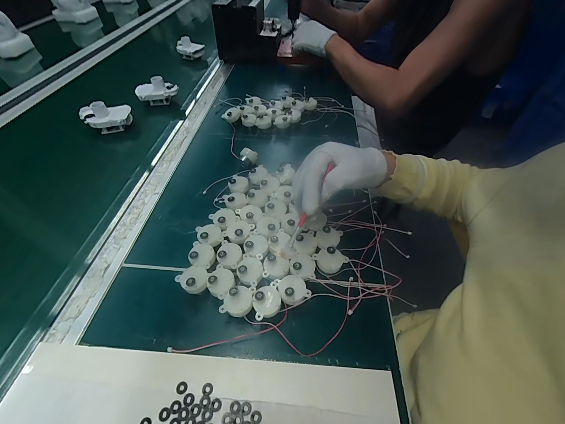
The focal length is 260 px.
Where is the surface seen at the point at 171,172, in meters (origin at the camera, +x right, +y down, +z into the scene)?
(-0.200, -0.071, 0.460)

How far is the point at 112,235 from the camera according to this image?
14.77 inches

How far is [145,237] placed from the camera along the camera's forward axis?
37.3 centimetres

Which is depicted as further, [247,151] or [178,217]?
[247,151]

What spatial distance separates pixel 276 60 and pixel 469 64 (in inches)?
18.89

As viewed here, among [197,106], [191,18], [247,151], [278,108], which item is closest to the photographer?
[247,151]

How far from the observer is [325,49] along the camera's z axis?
62.9 cm

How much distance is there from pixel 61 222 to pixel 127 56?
4.625 ft

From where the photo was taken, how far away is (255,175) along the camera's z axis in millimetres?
421

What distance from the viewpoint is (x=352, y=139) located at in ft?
1.77

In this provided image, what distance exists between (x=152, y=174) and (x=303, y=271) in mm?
331

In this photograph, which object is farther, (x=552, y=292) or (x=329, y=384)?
(x=329, y=384)

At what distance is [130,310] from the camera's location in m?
0.31

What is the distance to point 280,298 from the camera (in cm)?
29.1

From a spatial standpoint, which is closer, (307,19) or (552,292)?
(552,292)

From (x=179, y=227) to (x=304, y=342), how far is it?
0.24m

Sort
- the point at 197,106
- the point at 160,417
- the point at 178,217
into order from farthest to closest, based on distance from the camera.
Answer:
the point at 197,106
the point at 178,217
the point at 160,417

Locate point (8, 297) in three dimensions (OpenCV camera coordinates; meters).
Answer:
(-0.771, 0.241, 0.720)

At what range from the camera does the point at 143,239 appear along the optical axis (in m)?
0.37

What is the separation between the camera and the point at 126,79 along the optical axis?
1657 millimetres

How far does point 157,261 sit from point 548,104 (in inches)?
56.85

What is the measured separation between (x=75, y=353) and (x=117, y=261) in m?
0.11

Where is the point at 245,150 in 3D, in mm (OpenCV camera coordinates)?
(-67, -110, 458)
